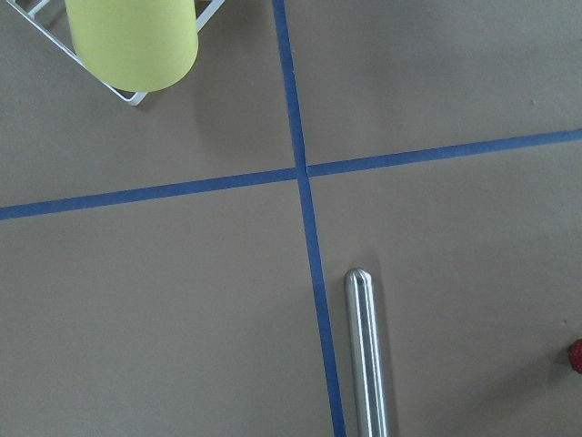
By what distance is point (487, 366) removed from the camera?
35.5 centimetres

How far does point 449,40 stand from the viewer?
14.01 inches

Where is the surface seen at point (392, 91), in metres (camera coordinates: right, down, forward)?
(0.084, -0.108, 0.353)

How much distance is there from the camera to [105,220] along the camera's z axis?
33.8 cm

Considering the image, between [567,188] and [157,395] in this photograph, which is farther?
[567,188]

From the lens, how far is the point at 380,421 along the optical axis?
34.1 cm

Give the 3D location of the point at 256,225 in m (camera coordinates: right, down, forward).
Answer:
(-0.028, 0.004, 0.345)

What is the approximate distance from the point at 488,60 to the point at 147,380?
1.268 feet

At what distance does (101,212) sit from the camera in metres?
0.338

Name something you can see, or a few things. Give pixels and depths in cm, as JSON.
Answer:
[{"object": "strawberry", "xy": [575, 355], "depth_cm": 34.7}, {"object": "metal rod", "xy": [366, 355], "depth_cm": 33.9}]

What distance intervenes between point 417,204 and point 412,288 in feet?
0.229

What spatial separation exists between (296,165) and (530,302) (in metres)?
0.229

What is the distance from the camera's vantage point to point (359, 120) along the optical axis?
35.1 cm

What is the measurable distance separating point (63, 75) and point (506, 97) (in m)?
0.365

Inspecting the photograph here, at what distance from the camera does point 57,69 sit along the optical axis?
33.7 centimetres

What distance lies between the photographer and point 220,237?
0.343 m
